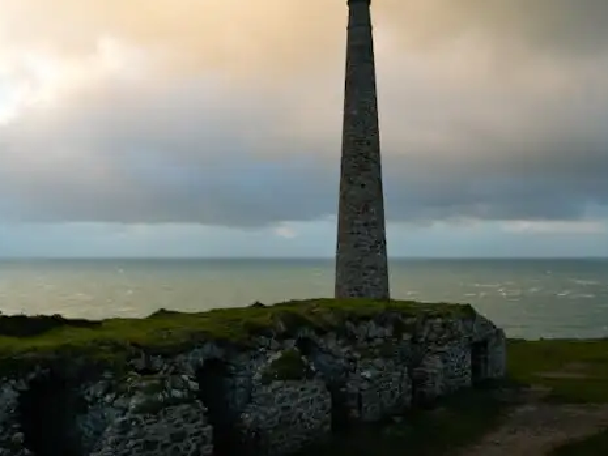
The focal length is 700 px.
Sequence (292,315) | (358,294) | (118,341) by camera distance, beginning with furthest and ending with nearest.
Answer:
(358,294)
(292,315)
(118,341)

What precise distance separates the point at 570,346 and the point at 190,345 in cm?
2491

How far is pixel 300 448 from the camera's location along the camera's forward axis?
15757mm

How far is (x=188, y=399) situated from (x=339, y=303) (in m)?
8.75

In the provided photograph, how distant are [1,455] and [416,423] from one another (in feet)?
34.2

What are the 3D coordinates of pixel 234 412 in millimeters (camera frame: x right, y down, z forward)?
(-1568, 4171, 15805)

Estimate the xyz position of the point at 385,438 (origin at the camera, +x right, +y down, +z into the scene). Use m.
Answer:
(1.99, 5.16, 17.18)

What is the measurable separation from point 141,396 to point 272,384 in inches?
137

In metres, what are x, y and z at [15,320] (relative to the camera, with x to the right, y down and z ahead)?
(-6.38, 2.05, 15.35)

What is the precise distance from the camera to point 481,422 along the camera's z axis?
19.2 m

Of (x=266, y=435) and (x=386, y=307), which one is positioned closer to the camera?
(x=266, y=435)

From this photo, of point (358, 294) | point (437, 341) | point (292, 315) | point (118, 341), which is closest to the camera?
point (118, 341)

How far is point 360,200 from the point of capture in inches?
998

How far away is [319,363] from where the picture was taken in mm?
18127

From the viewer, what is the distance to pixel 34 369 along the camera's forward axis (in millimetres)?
12718

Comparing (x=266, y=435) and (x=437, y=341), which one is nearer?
(x=266, y=435)

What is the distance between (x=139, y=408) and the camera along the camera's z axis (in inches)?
490

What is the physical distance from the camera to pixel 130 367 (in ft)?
44.3

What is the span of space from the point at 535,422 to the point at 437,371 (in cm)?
300

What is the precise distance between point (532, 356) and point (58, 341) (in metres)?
23.1

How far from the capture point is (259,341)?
53.7 ft

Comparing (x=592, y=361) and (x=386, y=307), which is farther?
(x=592, y=361)

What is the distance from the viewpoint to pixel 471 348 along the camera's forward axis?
23.2 m
